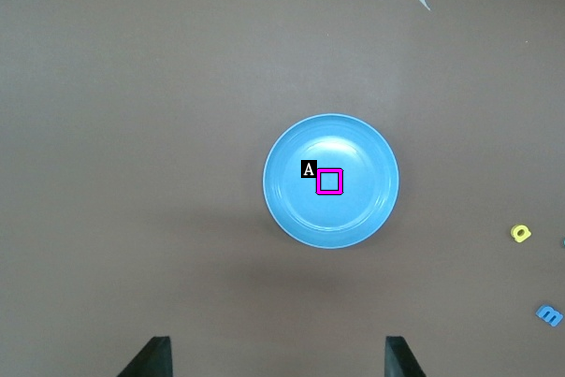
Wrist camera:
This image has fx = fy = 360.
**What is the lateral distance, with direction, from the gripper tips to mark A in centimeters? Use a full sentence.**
The off-center distance of mark A from the gripper centerline is 5.1 centimetres right.

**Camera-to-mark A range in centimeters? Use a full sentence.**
In camera coordinates, mark A has a depth of 54.3 centimetres.

